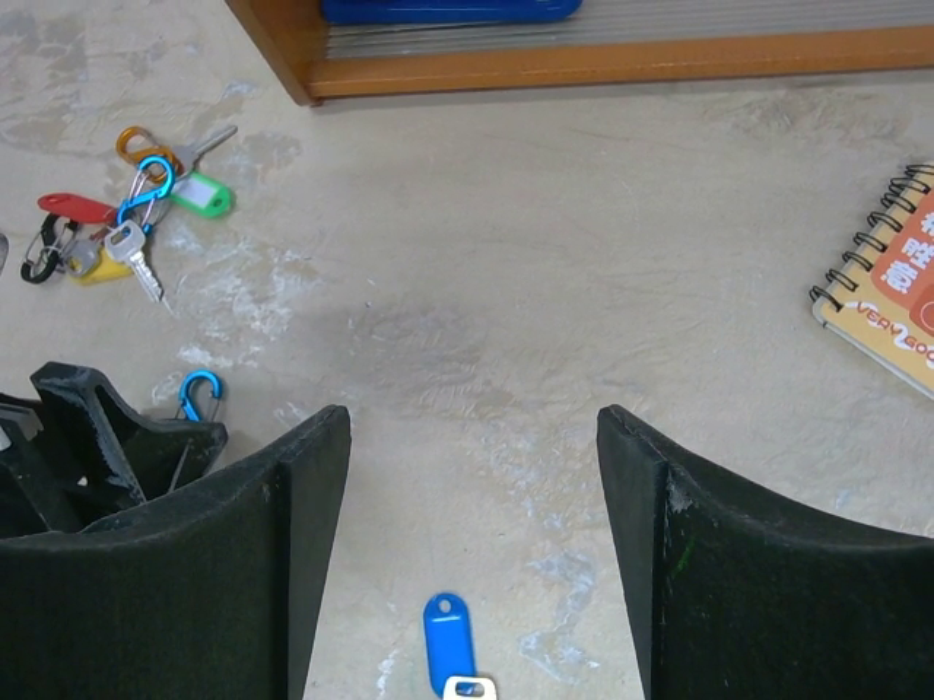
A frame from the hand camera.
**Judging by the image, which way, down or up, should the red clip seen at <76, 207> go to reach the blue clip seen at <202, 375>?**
Down

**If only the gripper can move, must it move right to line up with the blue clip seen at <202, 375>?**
No

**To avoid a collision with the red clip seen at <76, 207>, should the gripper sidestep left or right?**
Right

